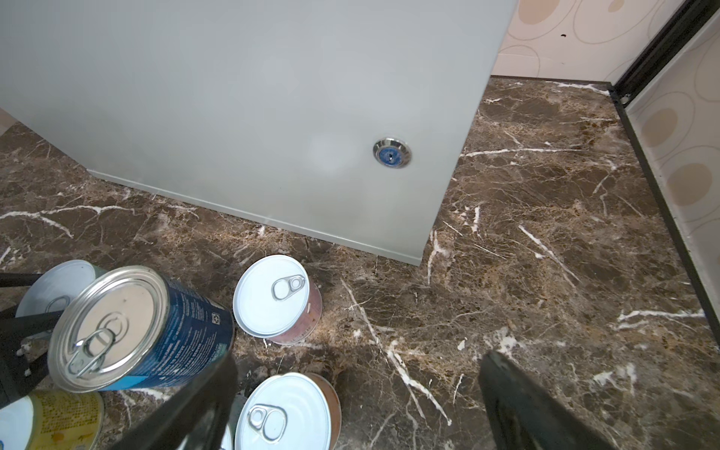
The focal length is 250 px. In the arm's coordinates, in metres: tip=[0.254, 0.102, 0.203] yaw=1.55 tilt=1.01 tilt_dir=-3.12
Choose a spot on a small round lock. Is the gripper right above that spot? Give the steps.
Small round lock: at (391, 150)
Where the gripper would land: (372, 377)
Error right in the image: about 0.023 m
Error up in the image: about 0.117 m
Image right, in the arm's axes = (cos(yaw), sin(yaw)) = (cos(1.55), sin(1.55)) = (0.021, 1.000)
Image up, in the arm's axes = (-sin(yaw), cos(yaw)) = (-1.000, 0.021)
Move = error right * image right + error up * image up = 0.023 * (0.021, 1.000) + 0.117 * (-1.000, 0.021) = (-0.117, 0.025) m
New position = tip + move = (0.254, 0.102) + (-0.117, 0.025) = (0.137, 0.127) m
Length of the move = sqrt((-0.117)^2 + 0.025^2) = 0.120 m
Lined up (within 0.02 m)? 0.120 >= 0.02, so no
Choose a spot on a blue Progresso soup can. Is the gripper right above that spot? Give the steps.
Blue Progresso soup can: at (138, 333)
Where the gripper would land: (372, 377)
Error right in the image: about -0.174 m
Error up in the image: about 0.027 m
Image right, in the arm's axes = (cos(yaw), sin(yaw)) = (cos(1.55), sin(1.55)) = (0.021, 1.000)
Image up, in the arm's axes = (-sin(yaw), cos(yaw)) = (-1.000, 0.021)
Move = error right * image right + error up * image up = -0.174 * (0.021, 1.000) + 0.027 * (-1.000, 0.021) = (-0.031, -0.173) m
New position = tip + move = (0.254, 0.102) + (-0.031, -0.173) = (0.223, -0.071) m
Length of the move = sqrt((-0.031)^2 + (-0.173)^2) = 0.176 m
Lined up (within 0.02 m)? 0.176 >= 0.02, so no
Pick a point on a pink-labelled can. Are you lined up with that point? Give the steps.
Pink-labelled can: at (278, 299)
Where the gripper would land: (372, 377)
Error right in the image: about -0.086 m
Error up in the image: about 0.061 m
Image right, in the arm's axes = (cos(yaw), sin(yaw)) = (cos(1.55), sin(1.55)) = (0.021, 1.000)
Image up, in the arm's axes = (-sin(yaw), cos(yaw)) = (-1.000, 0.021)
Move = error right * image right + error up * image up = -0.086 * (0.021, 1.000) + 0.061 * (-1.000, 0.021) = (-0.063, -0.085) m
New position = tip + move = (0.254, 0.102) + (-0.063, -0.085) = (0.191, 0.017) m
Length of the move = sqrt((-0.063)^2 + (-0.085)^2) = 0.106 m
Lined up (within 0.02 m)? 0.106 >= 0.02, so no
